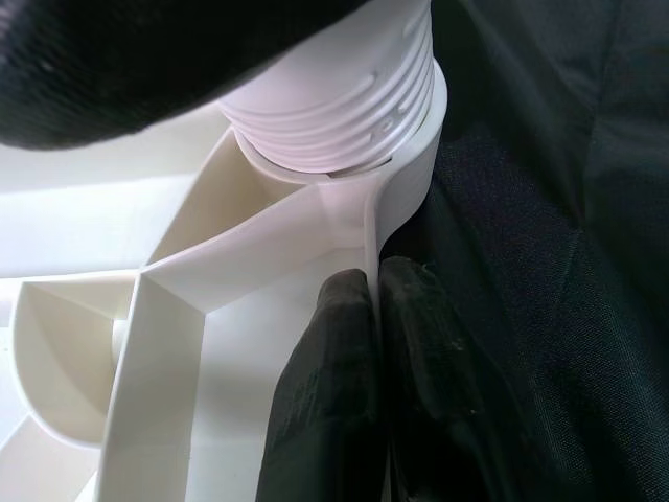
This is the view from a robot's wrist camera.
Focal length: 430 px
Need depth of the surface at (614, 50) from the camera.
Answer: 149 mm.
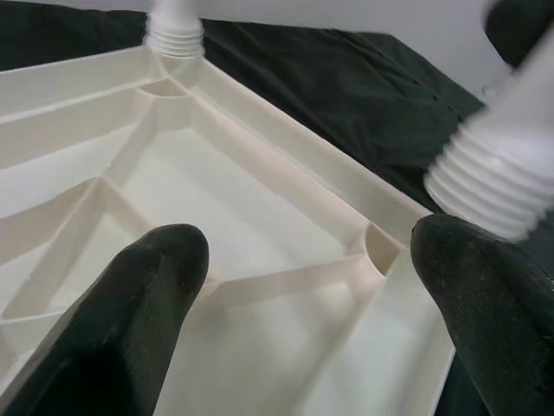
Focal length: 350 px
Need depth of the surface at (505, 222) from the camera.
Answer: 178 mm.
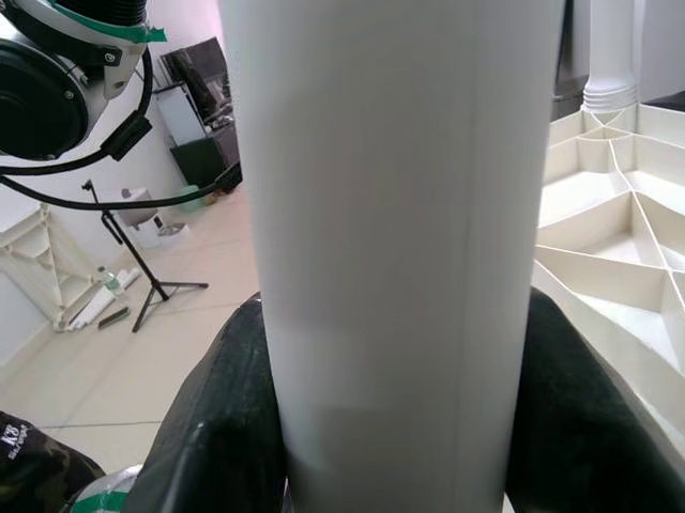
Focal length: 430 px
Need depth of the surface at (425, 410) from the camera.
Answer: 57 mm.
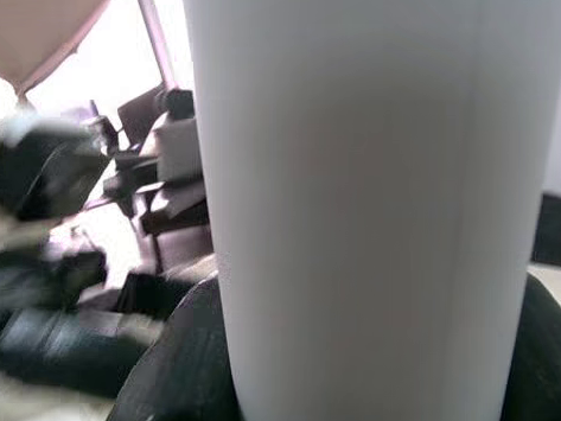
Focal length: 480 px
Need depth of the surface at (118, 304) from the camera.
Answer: 193 mm.
